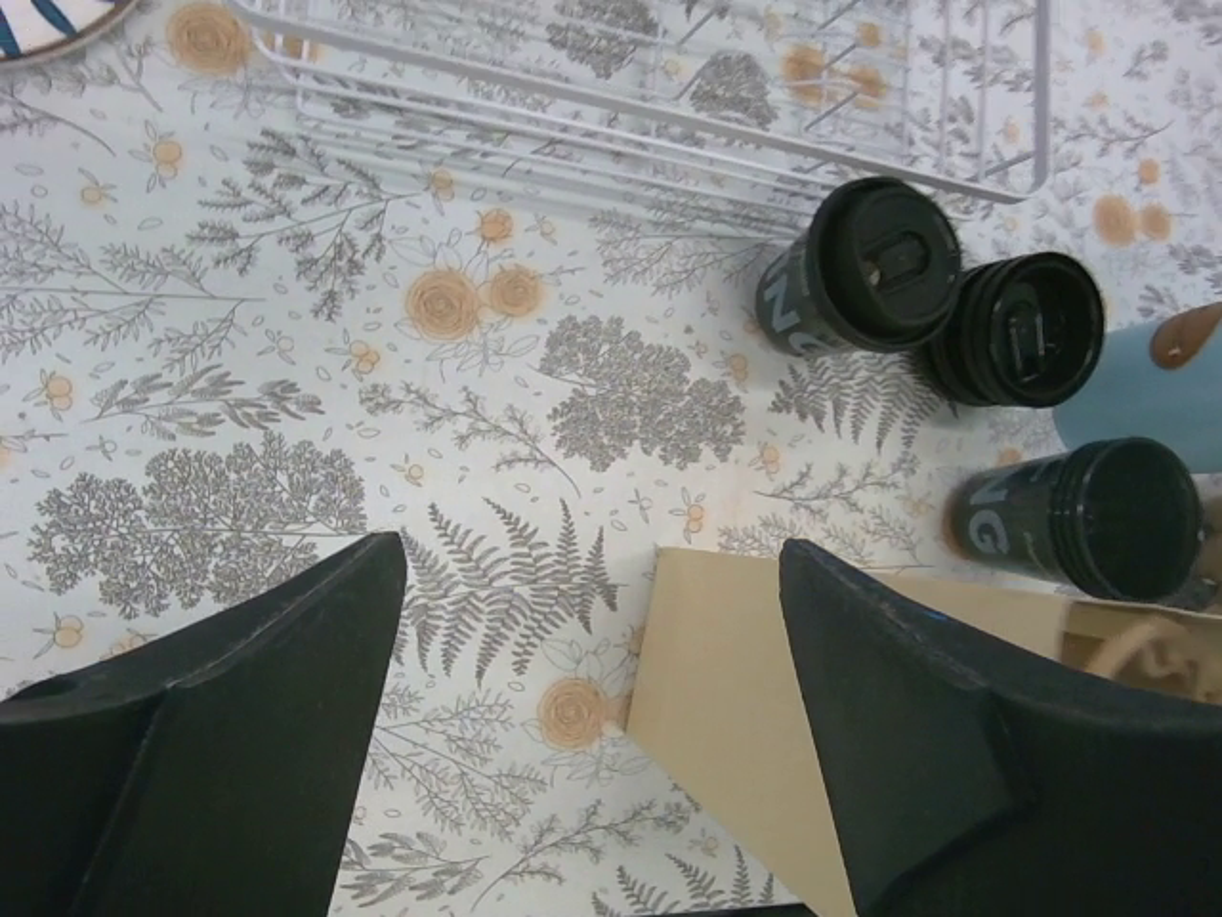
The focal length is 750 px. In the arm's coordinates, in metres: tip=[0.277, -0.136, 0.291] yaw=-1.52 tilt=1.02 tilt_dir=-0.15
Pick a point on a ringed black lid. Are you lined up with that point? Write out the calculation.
Ringed black lid: at (888, 243)
Going straight down, the gripper lands at: (440, 552)
Gap right in the picture ≈ 0.202 m
Gap up in the picture ≈ 0.152 m
Picture right, in the arm's axes = (cos(yaw), sin(yaw)) = (cos(-1.52), sin(-1.52)) = (0.051, -0.999)
Picture up, in the arm's axes = (-sin(yaw), cos(yaw)) = (0.999, 0.051)
Move = gap right × picture right + gap up × picture up = 0.202 × (0.051, -0.999) + 0.152 × (0.999, 0.051) = (0.162, -0.194) m
New position = tip + move = (0.277, -0.136) + (0.162, -0.194) = (0.439, -0.330) m
Length of the move = √(0.162² + (-0.194)²) = 0.253 m
Lined up (within 0.02 m)? 0.253 ≥ 0.02, so no
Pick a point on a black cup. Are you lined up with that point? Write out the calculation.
Black cup: at (867, 281)
Going straight down, the gripper lands at: (440, 552)
Gap right in the picture ≈ 0.184 m
Gap up in the picture ≈ 0.128 m
Picture right, in the arm's axes = (cos(yaw), sin(yaw)) = (cos(-1.52), sin(-1.52)) = (0.051, -0.999)
Picture up, in the arm's axes = (-sin(yaw), cos(yaw)) = (0.999, 0.051)
Move = gap right × picture right + gap up × picture up = 0.184 × (0.051, -0.999) + 0.128 × (0.999, 0.051) = (0.137, -0.177) m
New position = tip + move = (0.277, -0.136) + (0.137, -0.177) = (0.414, -0.313) m
Length of the move = √(0.137² + (-0.177)²) = 0.224 m
Lined up (within 0.02 m)? 0.224 ≥ 0.02, so no
